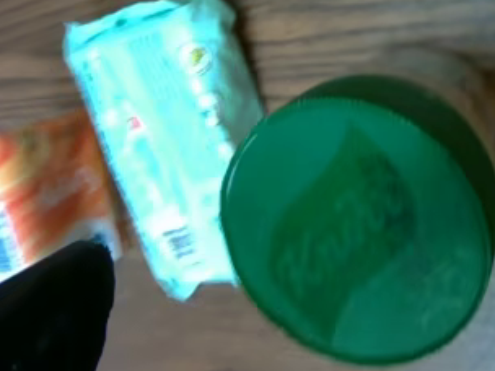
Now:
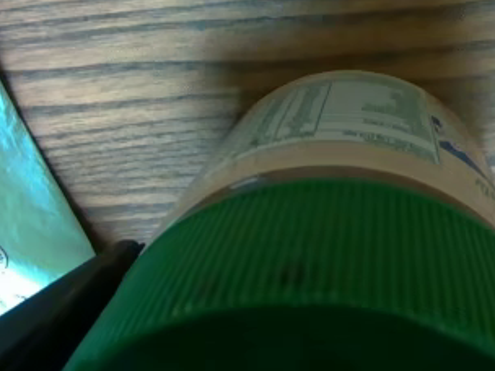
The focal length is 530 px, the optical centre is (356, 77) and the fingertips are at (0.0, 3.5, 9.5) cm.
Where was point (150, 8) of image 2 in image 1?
[349, 61]
